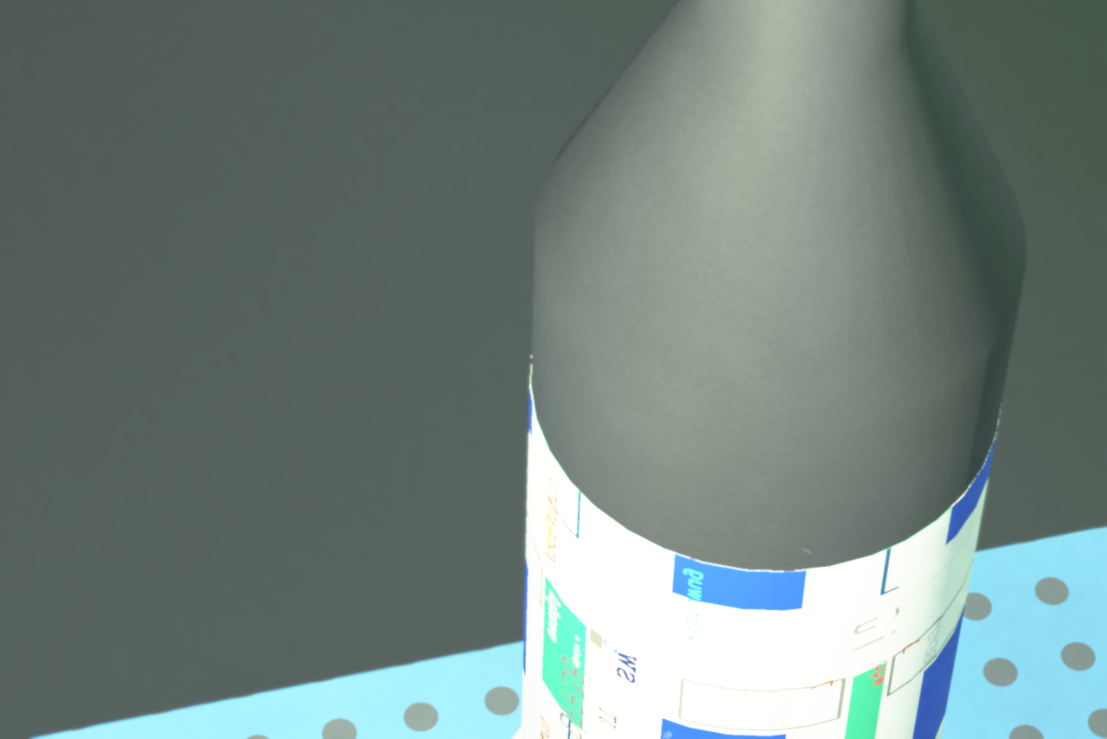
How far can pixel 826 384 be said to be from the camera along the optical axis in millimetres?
564

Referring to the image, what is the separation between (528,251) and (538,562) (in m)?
1.446

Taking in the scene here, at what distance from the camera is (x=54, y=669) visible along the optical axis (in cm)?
190.6

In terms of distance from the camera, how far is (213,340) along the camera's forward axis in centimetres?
203.8

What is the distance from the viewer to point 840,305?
1.832 ft

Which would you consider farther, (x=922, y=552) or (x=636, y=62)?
(x=922, y=552)

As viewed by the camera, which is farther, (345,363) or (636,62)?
(345,363)

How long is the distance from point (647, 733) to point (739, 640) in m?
0.036

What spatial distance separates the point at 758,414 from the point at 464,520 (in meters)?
1.405

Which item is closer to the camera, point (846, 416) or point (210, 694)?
point (846, 416)

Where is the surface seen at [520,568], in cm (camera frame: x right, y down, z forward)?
(-1.7, 10.1, 195.0)

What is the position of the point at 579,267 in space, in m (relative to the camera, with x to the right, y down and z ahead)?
(0.004, -0.015, 0.575)

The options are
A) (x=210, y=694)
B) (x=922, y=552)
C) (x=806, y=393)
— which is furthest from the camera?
(x=210, y=694)

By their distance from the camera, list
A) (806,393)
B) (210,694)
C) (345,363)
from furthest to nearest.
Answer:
1. (345,363)
2. (210,694)
3. (806,393)

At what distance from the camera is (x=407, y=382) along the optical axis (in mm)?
2024

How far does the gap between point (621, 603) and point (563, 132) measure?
5.018 feet

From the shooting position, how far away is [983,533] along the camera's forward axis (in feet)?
6.463

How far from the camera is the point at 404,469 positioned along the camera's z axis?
1.988 metres

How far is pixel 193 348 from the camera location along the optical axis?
2035 millimetres

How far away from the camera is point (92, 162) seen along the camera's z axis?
6.939 ft

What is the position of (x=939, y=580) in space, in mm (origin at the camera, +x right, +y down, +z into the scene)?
(62, 34, 620)

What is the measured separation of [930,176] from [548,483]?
0.304 feet

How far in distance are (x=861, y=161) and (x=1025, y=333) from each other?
1519 mm
